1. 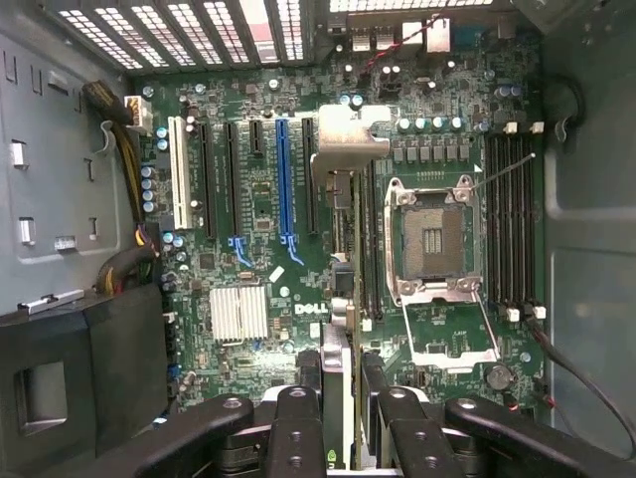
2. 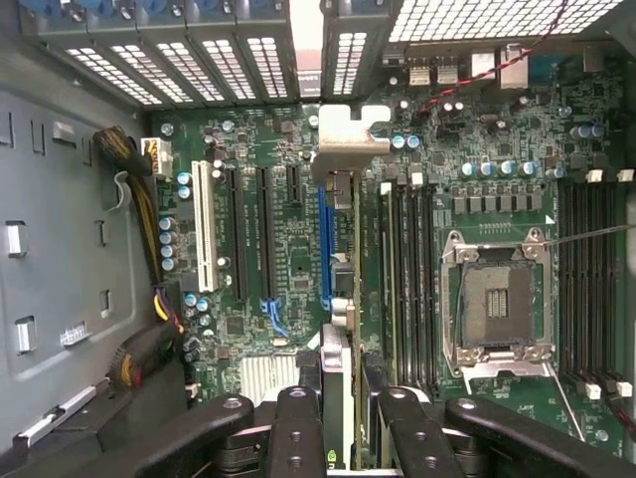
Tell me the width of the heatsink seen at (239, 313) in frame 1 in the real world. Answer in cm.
The heatsink seen at (239, 313) in frame 1: about 4.5 cm.
